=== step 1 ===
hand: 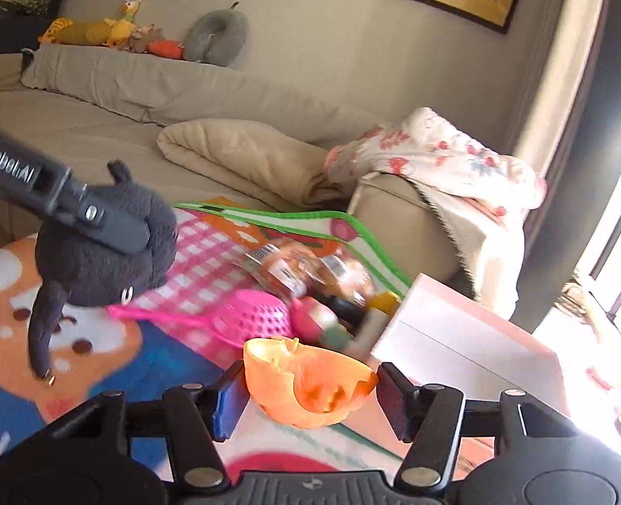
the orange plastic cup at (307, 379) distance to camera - 11.9 centimeters.
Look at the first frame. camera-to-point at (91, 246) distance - 14.1 centimeters.
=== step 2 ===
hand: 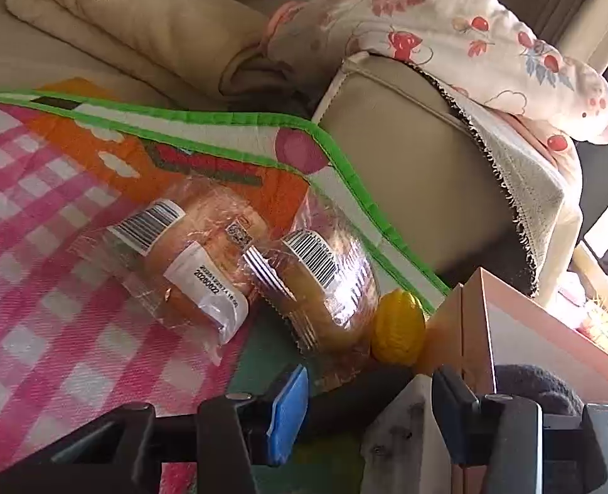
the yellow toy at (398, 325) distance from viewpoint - 25.0 centimeters.
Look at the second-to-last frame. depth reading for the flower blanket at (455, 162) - 56.0 centimeters.
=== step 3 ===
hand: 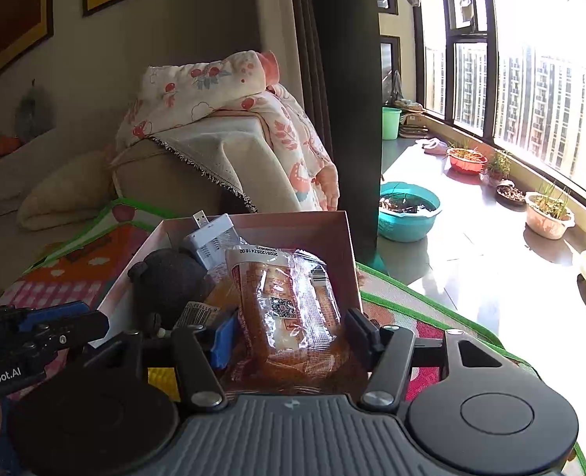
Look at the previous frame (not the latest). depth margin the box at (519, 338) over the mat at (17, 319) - 9.5 centimeters.
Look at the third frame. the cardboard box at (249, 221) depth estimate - 28.7 centimeters.
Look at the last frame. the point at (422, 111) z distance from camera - 282.2 centimeters.
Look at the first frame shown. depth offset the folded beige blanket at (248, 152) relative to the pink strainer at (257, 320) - 50.7 centimeters.
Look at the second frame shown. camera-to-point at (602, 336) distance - 191.1 centimeters.
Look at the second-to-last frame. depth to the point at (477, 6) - 41.3 centimeters.
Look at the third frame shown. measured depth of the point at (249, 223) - 28.7 centimeters.
